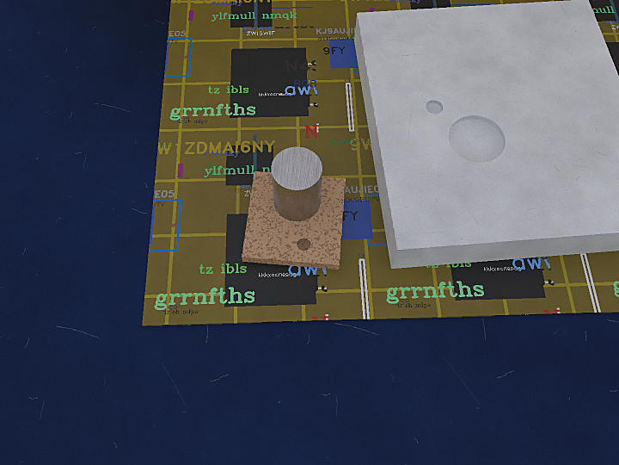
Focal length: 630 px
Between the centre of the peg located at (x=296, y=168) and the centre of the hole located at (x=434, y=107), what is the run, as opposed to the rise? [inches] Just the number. 4.9
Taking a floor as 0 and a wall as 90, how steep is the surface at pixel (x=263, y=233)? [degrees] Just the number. 0
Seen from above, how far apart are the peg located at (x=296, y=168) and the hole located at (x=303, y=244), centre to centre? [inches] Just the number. 1.4
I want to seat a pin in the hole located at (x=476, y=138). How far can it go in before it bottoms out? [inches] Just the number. 0.2
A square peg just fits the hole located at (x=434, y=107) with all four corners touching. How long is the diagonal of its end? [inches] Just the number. 0.5
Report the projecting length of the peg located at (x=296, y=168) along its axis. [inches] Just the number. 1.8
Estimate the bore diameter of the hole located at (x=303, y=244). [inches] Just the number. 0.4
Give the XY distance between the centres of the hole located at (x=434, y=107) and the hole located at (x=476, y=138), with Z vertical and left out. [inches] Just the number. 1.6
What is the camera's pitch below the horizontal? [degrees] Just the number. 63
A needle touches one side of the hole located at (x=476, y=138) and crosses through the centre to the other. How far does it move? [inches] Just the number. 1.7
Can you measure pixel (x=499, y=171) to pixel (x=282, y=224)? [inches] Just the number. 6.3
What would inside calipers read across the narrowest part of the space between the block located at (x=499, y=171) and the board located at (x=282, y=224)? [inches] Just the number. 1.0
